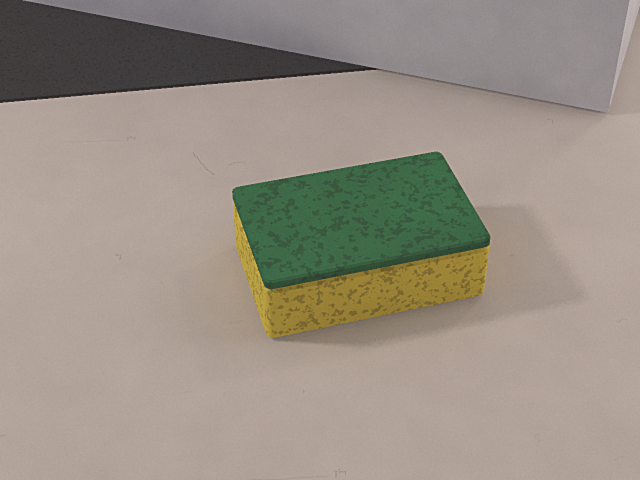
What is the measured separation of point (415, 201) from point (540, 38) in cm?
16.6

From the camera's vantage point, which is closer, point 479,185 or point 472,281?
point 472,281

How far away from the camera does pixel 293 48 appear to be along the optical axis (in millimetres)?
774

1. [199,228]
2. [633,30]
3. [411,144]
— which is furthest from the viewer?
[633,30]

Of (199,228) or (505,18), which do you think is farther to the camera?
(505,18)

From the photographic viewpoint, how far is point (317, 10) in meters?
0.749

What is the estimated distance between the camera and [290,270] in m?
0.567

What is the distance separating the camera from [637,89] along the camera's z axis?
74.8cm

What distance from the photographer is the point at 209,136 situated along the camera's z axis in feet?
2.337

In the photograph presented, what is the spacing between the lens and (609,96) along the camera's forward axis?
0.718 m

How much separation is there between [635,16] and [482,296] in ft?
0.925

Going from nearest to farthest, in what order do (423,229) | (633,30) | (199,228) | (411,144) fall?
(423,229), (199,228), (411,144), (633,30)

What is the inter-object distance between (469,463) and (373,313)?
97 mm

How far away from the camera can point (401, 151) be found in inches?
27.60

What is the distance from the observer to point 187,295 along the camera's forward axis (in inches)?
24.08

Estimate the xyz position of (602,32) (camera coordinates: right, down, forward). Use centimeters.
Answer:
(16.3, -11.9, 69.3)

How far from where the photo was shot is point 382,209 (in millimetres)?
600

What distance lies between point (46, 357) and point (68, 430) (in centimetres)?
4.8

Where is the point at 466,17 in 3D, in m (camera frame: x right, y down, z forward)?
(0.087, -0.133, 0.717)

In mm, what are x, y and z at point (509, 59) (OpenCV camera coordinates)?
(114, -109, 725)

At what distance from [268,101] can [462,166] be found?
5.14 inches

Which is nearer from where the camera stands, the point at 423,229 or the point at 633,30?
the point at 423,229

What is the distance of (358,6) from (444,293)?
0.222 meters
